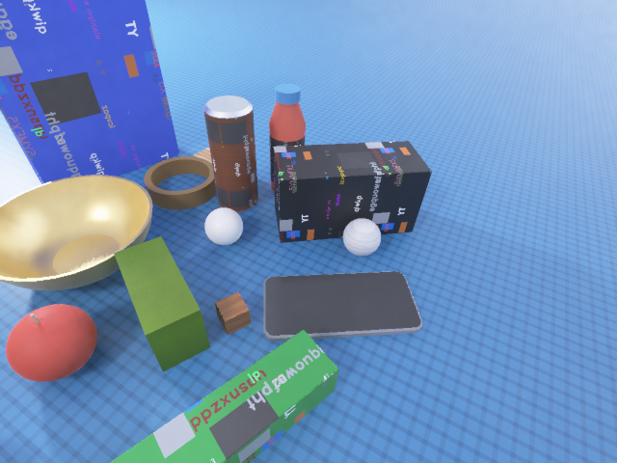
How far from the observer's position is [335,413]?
0.282 m

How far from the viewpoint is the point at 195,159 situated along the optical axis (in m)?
0.503

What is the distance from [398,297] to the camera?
35.9 centimetres

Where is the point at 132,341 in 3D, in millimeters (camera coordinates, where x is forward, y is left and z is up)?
(319, 158, -99)

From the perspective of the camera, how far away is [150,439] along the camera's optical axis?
227 mm

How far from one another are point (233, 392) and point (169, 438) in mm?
47

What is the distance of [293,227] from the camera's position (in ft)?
1.333

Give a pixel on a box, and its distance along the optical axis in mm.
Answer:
(347,188), 382 mm

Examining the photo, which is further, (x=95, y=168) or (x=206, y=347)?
(x=95, y=168)

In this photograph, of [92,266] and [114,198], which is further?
[114,198]

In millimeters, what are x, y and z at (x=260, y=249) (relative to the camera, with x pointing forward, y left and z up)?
(412, 55, -21)

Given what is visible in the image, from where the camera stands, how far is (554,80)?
2.959 ft

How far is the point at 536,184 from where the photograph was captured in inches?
21.27

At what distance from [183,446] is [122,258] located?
16.8cm

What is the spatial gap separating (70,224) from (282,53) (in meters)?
0.757

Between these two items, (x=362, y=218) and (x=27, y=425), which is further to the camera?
(x=362, y=218)

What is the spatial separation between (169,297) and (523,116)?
76.7 cm

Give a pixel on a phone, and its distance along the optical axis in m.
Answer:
(338, 306), 0.348 m

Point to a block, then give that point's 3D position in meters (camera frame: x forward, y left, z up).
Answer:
(163, 303), at (0.282, 0.116, -0.057)

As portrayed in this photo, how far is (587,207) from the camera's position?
19.77 inches
